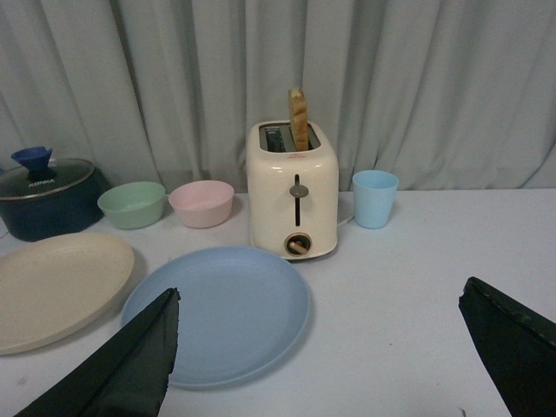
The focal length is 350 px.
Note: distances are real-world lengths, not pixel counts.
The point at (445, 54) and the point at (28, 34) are 0.671 metres apart.
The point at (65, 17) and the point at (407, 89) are 0.554 metres apart.
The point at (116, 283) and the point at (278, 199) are 0.252 metres apart.
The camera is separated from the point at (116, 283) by 0.476 metres.
